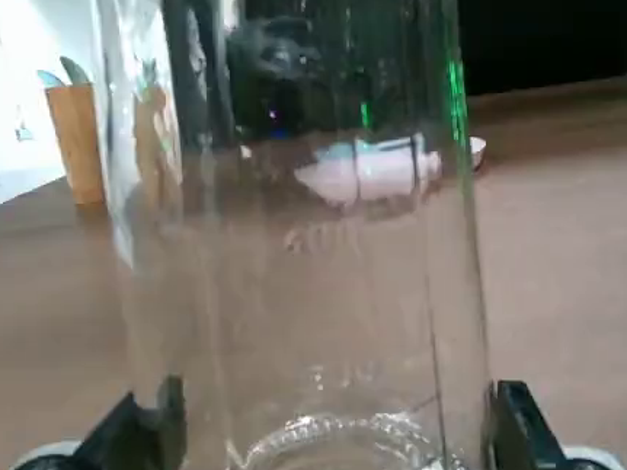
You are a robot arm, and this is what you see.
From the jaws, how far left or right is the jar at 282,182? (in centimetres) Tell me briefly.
Probably 0.8 cm left.
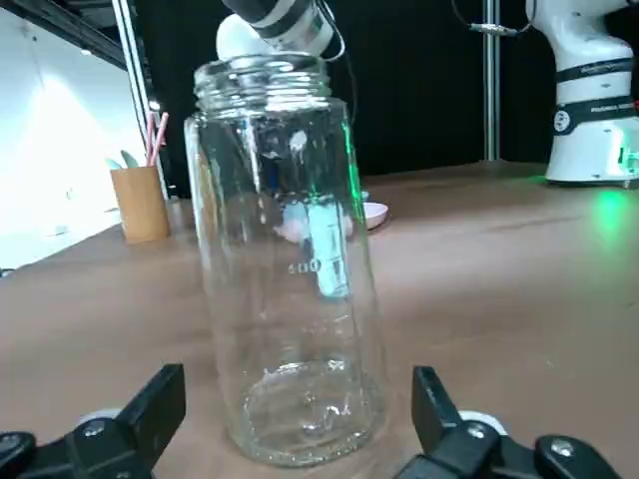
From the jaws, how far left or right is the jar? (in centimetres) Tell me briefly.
Probably 0.6 cm left.
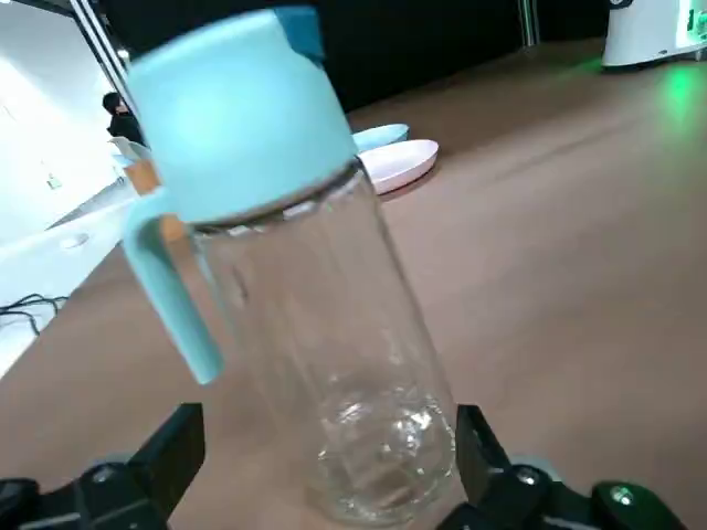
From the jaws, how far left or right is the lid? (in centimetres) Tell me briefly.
Probably 2.4 cm left.
